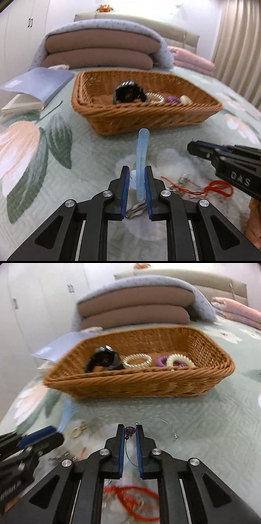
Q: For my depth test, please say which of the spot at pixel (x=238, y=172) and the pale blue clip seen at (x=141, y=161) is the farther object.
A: pale blue clip seen at (x=141, y=161)
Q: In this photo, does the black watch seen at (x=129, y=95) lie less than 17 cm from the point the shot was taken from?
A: No
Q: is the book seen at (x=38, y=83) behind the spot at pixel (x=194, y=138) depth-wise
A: Yes
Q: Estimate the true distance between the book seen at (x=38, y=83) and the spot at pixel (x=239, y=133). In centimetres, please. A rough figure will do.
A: 60
